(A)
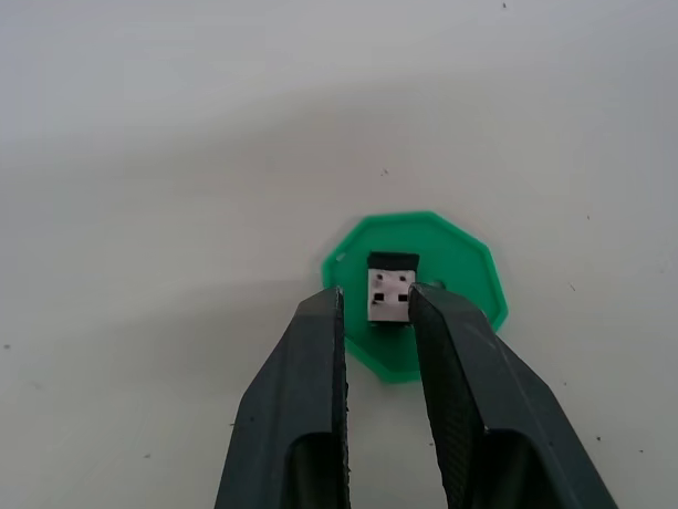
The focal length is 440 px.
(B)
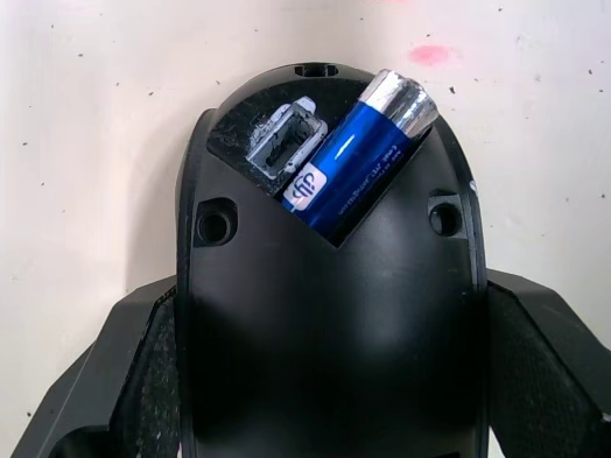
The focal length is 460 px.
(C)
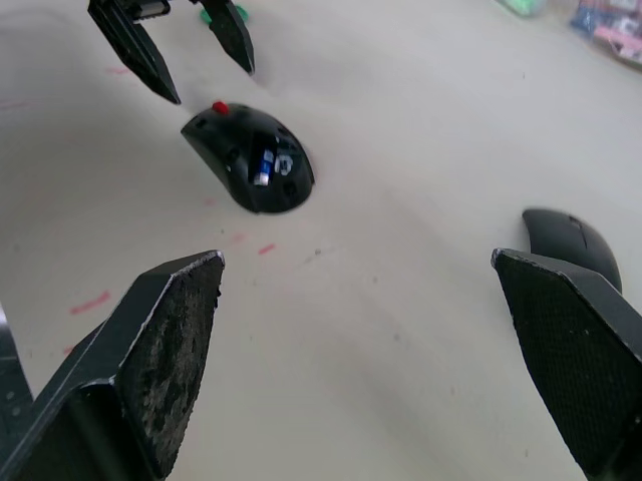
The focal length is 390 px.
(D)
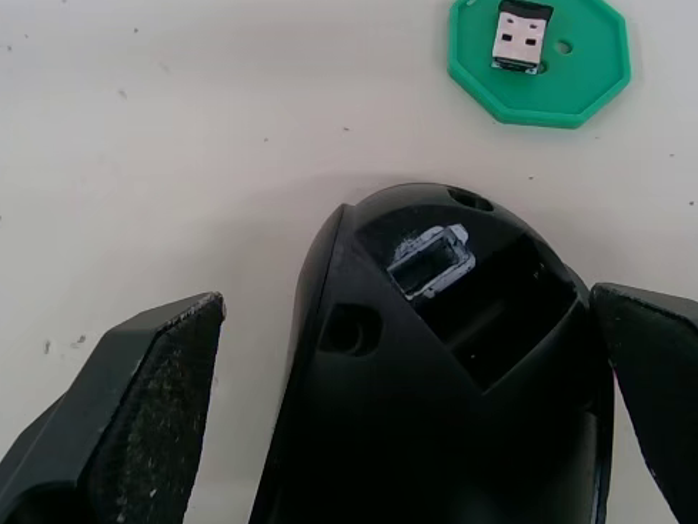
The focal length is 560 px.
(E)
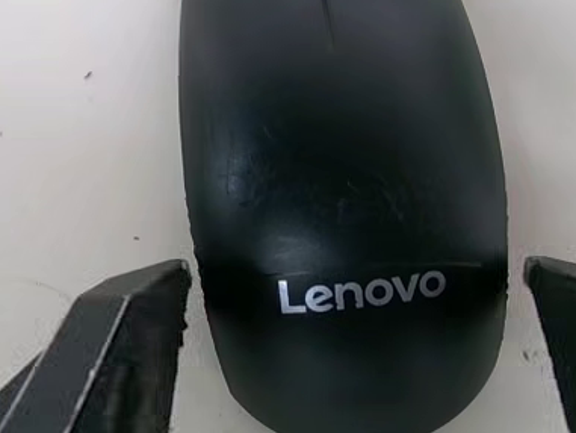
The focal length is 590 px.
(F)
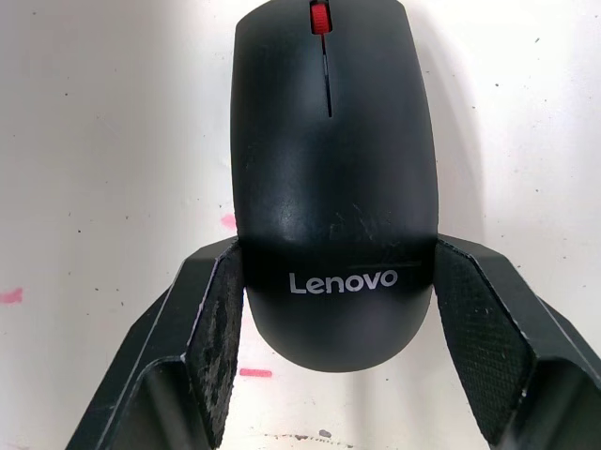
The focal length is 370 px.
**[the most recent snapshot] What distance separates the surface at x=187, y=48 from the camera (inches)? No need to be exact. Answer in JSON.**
{"answer_in": 5}

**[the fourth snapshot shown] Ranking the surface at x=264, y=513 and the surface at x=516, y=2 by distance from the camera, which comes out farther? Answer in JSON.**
{"answer": "surface at x=516, y=2"}

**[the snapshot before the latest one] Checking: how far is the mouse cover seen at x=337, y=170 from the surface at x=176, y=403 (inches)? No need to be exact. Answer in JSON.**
{"answer_in": 2}

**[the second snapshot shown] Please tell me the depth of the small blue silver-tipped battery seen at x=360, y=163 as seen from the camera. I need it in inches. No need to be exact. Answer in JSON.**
{"answer_in": 3}

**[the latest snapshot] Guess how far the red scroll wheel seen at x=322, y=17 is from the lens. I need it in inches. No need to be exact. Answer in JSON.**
{"answer_in": 4}

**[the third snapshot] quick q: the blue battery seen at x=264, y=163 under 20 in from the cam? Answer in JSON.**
{"answer": true}

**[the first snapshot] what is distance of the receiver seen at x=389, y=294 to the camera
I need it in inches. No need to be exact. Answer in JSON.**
{"answer_in": 4}

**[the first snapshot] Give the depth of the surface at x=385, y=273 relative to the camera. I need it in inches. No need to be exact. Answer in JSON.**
{"answer_in": 5}

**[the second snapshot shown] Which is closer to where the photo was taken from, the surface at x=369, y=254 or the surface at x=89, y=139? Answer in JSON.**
{"answer": "surface at x=369, y=254"}

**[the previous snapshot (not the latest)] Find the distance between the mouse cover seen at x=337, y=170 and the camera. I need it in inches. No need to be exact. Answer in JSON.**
{"answer_in": 4}

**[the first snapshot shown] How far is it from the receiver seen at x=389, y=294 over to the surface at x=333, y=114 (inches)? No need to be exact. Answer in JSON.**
{"answer_in": 3}

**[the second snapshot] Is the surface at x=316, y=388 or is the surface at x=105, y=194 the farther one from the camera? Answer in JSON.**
{"answer": "surface at x=105, y=194"}

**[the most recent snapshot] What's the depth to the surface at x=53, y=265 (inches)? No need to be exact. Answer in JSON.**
{"answer_in": 5}

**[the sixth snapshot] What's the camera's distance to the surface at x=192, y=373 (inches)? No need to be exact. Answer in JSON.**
{"answer_in": 2}

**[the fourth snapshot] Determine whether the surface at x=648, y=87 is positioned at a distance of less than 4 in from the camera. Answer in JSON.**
{"answer": false}

